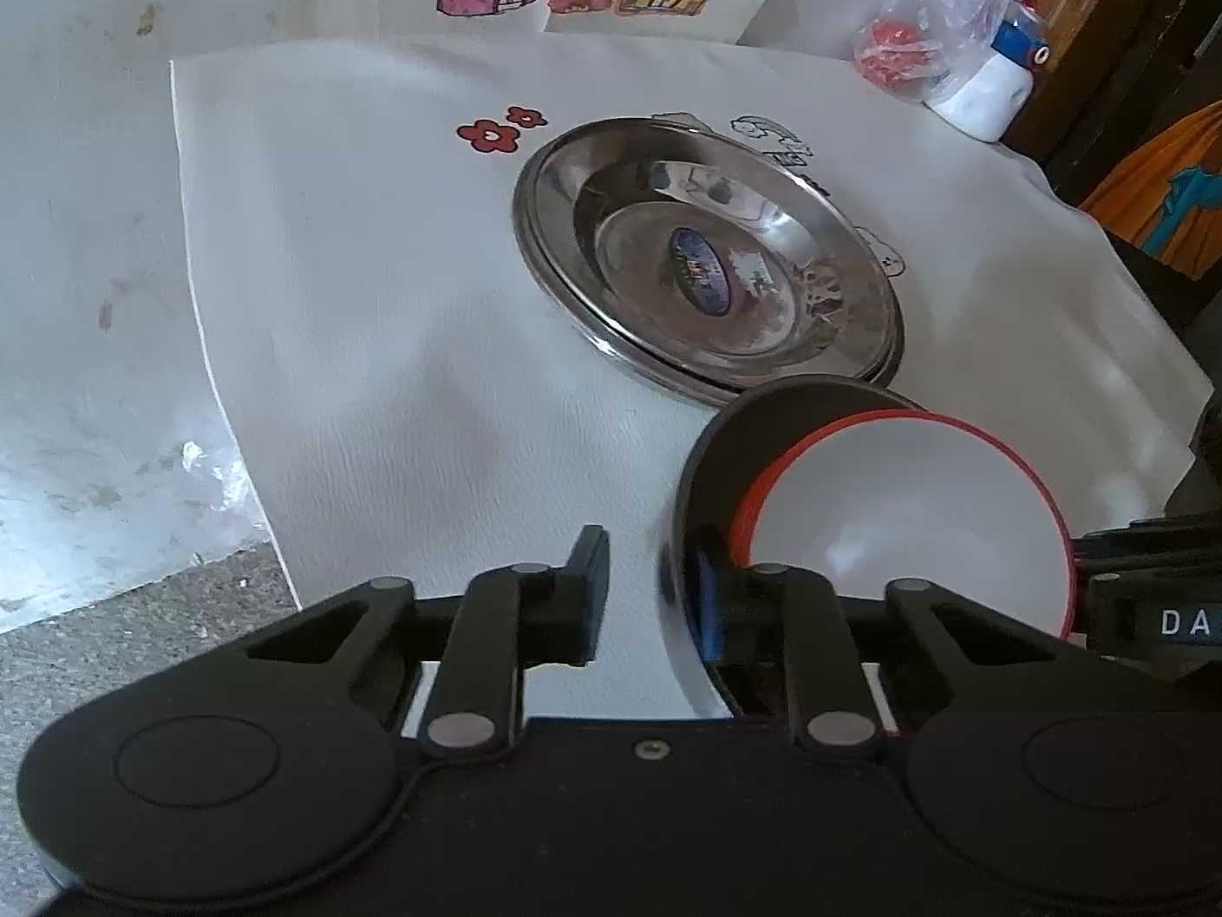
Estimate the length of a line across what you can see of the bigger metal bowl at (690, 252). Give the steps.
Actual size ≈ 16.0 cm
Edge pixels: (521, 173), (896, 361)
Size in pixels = √((896 - 521)² + (361 - 173)²) = 419 px
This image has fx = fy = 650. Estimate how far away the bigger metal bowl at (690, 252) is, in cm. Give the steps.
Depth = focal length · actual size / size in pixels = 650 · 16.0 / 419 = 24.8 cm
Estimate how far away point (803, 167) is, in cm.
38.9
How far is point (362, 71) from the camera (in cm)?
29.8
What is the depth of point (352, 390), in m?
0.186
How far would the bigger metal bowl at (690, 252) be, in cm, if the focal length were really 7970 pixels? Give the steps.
Depth = focal length · actual size / size in pixels = 7970 · 16.0 / 419 = 304.3 cm
